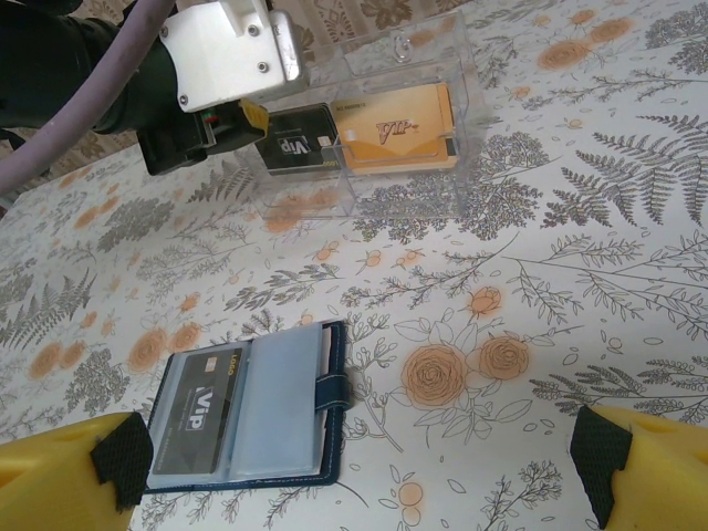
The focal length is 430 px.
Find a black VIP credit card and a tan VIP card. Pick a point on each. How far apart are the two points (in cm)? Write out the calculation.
Black VIP credit card: pixel (193, 437), depth ≈ 28.7 cm
Tan VIP card: pixel (396, 129), depth ≈ 30.9 cm
Gap across the image ≈ 25.3 cm
Depth gap = 30.9 - 28.7 = 2.2 cm
Total distance = √(gap across the image² + depth gap²) = √(25.3² + 2.2²) = 25.4 cm
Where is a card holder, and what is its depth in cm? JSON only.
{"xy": [330, 386], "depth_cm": 26.2}
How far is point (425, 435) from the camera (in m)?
0.236
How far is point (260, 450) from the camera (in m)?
0.260
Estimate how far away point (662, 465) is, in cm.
6.8
